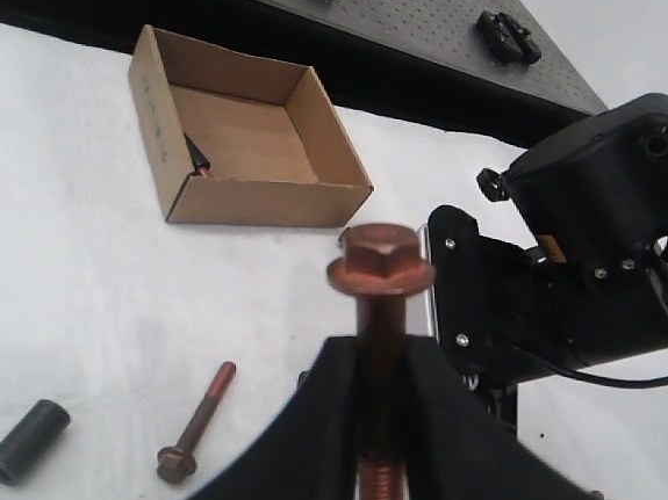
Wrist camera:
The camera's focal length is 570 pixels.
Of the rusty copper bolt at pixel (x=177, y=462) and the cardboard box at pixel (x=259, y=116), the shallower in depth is the rusty copper bolt.
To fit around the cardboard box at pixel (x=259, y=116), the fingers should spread 16 cm.
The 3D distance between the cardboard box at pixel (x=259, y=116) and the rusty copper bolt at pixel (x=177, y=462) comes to 31 cm.
